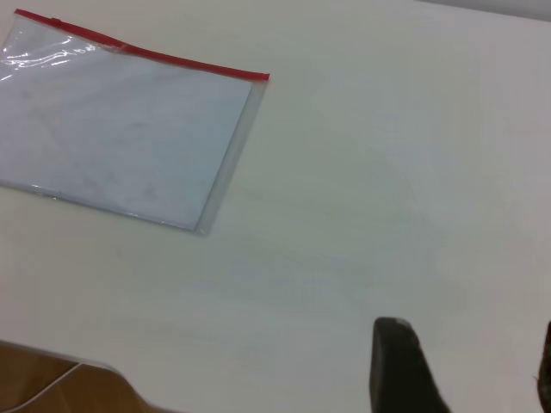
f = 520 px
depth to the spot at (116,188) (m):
0.56
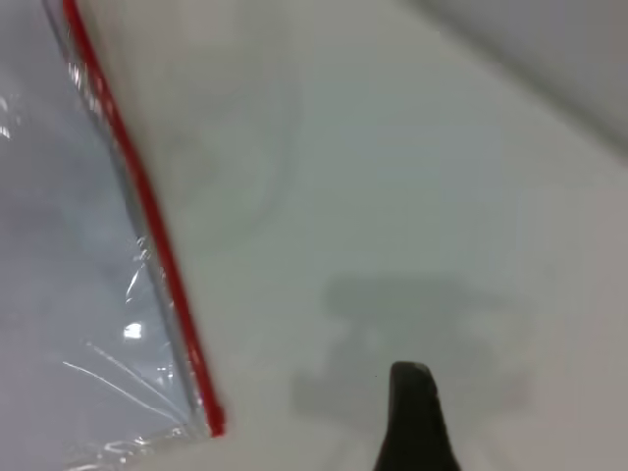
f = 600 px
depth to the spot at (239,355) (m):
0.41
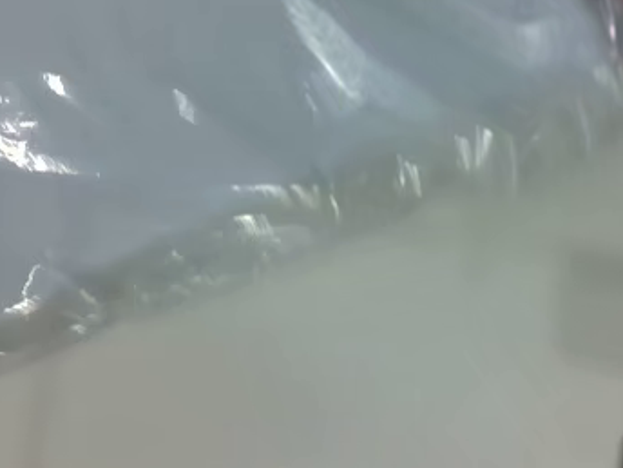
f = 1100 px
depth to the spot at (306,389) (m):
0.22
